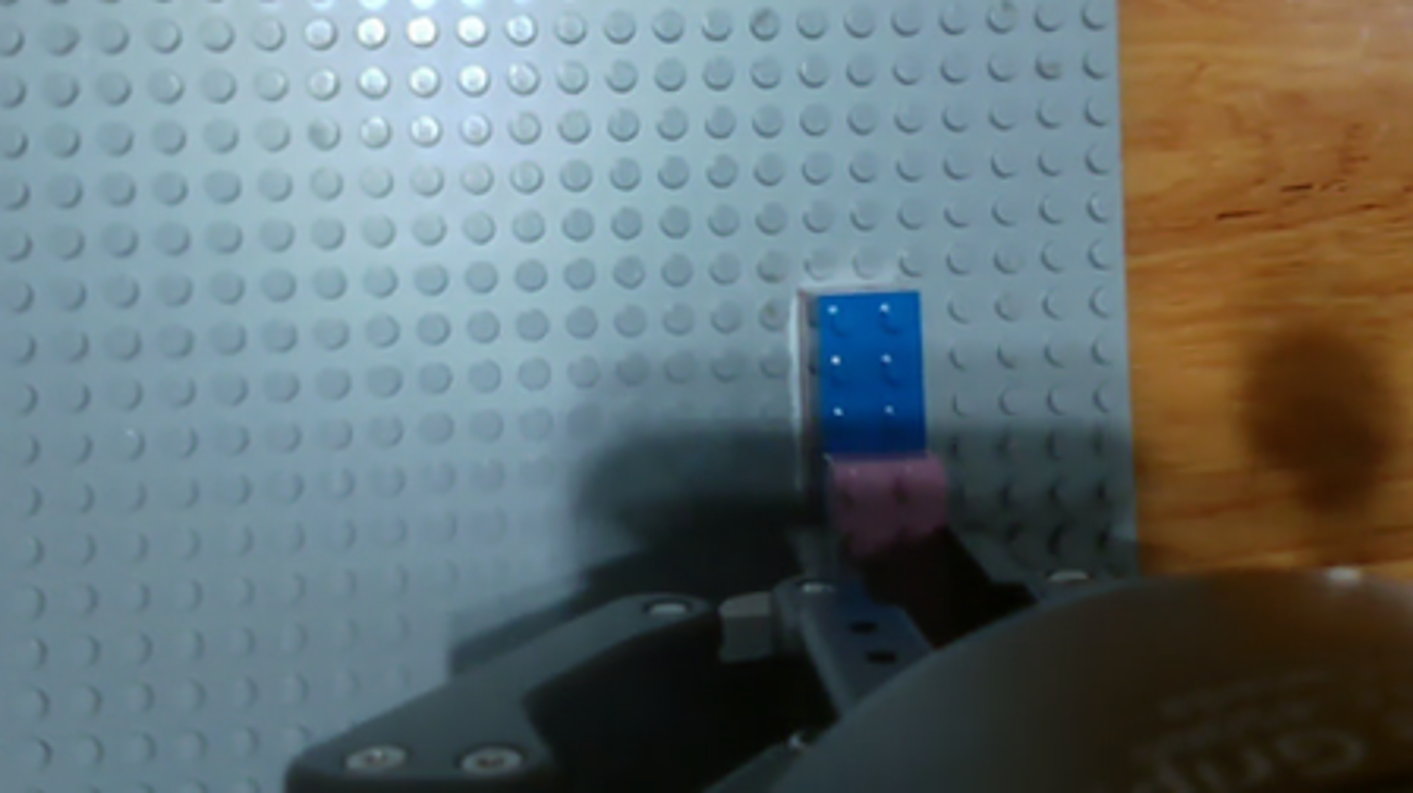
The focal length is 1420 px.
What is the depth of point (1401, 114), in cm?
24.4
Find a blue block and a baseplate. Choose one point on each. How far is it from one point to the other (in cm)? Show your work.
Blue block: at (870, 322), depth ≈ 21.7 cm
Baseplate: at (212, 291), depth ≈ 22.6 cm
Difference in the image plane ≈ 10.3 cm
Depth difference = 22.6 - 21.7 = 0.9 cm
Straight-line distance = √(difference in the image plane² + depth difference²) = √(10.3² + 0.9²) = 10.3 cm
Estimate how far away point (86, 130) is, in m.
0.225
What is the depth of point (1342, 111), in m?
0.243
